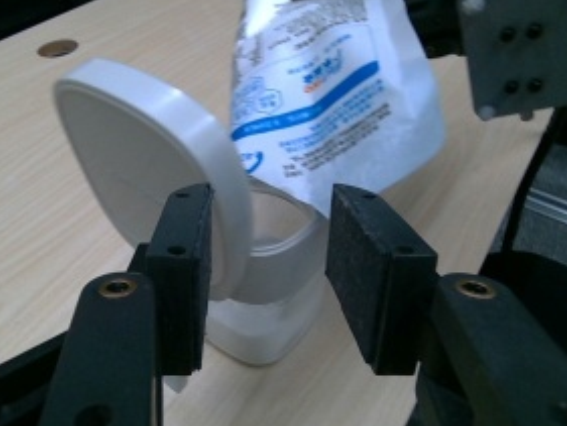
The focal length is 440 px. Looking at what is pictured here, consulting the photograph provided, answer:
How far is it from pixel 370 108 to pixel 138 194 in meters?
0.091

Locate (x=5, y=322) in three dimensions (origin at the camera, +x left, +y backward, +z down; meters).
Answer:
(0.175, -0.257, 0.068)

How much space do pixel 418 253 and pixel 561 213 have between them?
1388 mm

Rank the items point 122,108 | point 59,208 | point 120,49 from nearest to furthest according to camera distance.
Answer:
1. point 122,108
2. point 59,208
3. point 120,49

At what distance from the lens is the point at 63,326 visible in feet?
0.847

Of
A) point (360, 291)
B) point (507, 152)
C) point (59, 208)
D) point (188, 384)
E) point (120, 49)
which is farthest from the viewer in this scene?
point (120, 49)

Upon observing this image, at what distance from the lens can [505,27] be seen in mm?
152

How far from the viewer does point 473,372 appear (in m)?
0.063

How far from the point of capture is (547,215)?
1.253 meters

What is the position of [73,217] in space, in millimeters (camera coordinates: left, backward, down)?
(161, -321, 3)

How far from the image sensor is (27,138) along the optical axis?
388mm

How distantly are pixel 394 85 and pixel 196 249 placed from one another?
11.6cm

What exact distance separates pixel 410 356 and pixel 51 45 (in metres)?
0.584

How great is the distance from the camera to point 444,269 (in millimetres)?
302

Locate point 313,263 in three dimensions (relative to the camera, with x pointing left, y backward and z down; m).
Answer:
(-0.014, -0.206, 0.024)

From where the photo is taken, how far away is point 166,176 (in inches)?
4.89

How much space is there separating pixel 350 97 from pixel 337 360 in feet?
0.499

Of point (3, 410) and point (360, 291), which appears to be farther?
point (360, 291)

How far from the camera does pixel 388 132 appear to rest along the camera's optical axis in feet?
0.547

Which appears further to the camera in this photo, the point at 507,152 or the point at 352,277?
the point at 507,152

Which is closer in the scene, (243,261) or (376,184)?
(243,261)

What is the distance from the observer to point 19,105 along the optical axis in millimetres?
425

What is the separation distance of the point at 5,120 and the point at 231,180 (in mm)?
401
